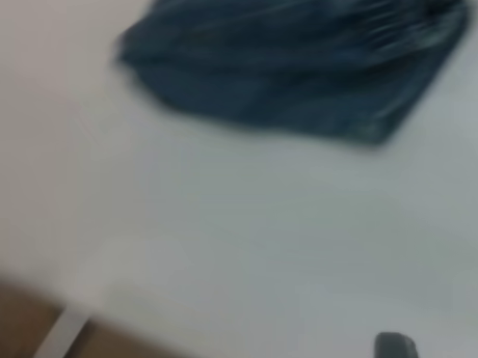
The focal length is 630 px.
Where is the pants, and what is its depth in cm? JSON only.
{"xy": [301, 46], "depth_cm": 51.7}
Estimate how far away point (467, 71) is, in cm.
54.5
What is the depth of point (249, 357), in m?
0.44
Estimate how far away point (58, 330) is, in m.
0.46
